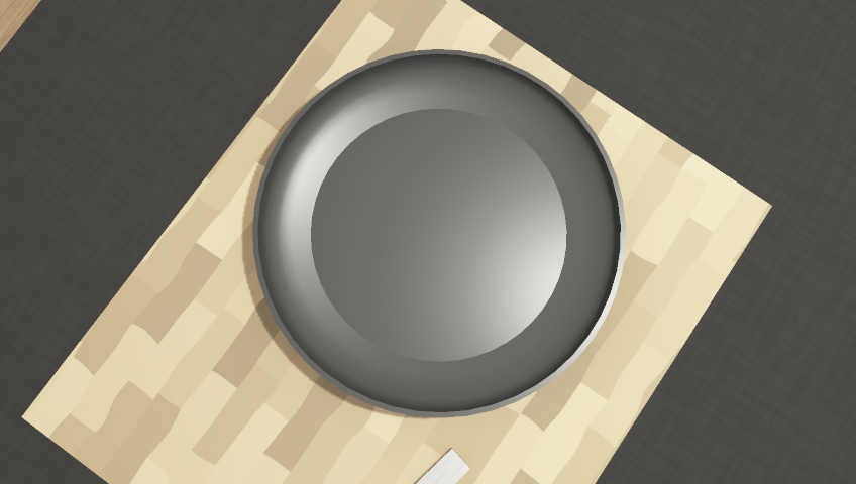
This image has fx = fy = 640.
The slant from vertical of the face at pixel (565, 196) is 74 degrees.
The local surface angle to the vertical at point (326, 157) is 74 degrees.
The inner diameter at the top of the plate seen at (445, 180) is 26.5 centimeters.
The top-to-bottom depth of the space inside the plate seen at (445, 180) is 2.5 centimeters.
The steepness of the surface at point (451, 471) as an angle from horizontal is 0 degrees.
